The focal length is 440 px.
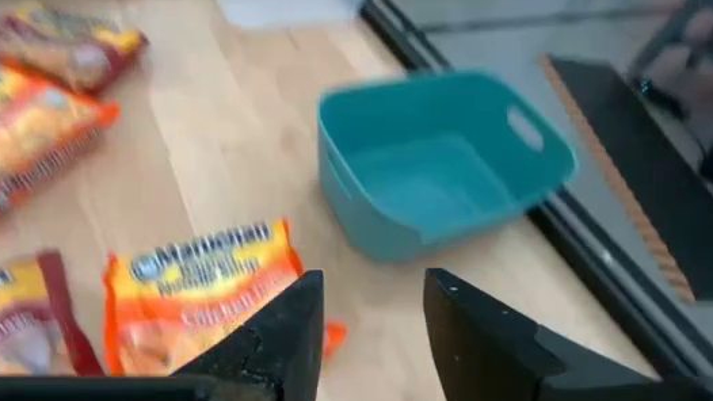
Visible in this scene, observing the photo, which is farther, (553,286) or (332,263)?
(553,286)

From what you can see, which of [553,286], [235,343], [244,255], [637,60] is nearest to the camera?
[235,343]

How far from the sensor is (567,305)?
0.377 metres

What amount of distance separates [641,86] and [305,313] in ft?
9.232

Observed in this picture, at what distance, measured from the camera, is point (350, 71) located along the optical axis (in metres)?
0.522

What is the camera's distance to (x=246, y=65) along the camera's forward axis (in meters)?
0.484

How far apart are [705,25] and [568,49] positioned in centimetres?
58.9

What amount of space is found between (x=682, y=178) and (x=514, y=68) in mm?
878

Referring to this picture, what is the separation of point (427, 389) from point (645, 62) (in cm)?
260.9

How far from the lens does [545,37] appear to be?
2514mm

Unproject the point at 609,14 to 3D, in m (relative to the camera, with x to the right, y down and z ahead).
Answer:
(1.604, -1.185, 2.906)

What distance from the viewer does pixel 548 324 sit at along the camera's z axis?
361mm

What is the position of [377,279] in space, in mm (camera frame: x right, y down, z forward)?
(16, 63, 352)

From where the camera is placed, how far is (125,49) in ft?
1.368

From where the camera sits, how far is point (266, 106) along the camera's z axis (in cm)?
45.0

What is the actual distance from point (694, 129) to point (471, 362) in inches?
107.50

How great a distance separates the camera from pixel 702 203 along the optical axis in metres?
1.892

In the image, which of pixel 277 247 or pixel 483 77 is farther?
pixel 483 77

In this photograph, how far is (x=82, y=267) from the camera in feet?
0.987

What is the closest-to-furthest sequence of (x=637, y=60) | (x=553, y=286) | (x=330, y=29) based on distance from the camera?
(x=553, y=286)
(x=330, y=29)
(x=637, y=60)

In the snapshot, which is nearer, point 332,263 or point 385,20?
point 332,263

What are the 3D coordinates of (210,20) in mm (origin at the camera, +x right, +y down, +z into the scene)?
(-176, -216, 523)

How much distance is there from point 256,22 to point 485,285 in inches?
15.76
